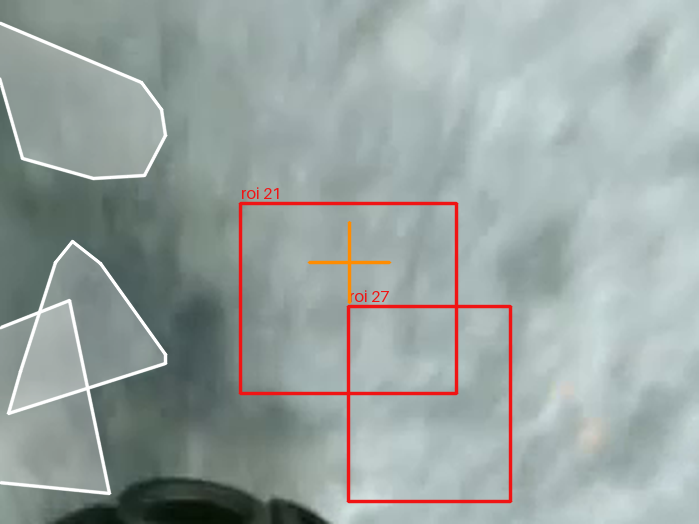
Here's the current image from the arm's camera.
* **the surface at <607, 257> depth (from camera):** 5 inches
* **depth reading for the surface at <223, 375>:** 6 inches
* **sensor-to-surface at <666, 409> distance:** 5 inches
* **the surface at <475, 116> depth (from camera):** 5 inches
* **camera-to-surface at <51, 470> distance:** 6 inches
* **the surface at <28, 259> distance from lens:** 5 inches
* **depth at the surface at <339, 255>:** 5 inches
